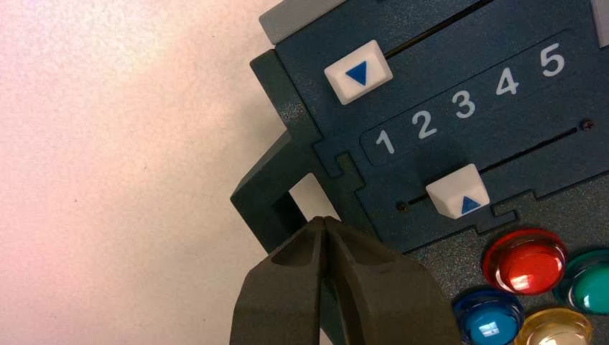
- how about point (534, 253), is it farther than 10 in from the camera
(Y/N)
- N.
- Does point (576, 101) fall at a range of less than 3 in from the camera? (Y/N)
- N.
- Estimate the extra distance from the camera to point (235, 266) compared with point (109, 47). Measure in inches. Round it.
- 2 in.
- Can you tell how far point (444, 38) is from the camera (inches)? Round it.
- 4 in.
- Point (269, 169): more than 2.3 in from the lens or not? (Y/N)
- Y.
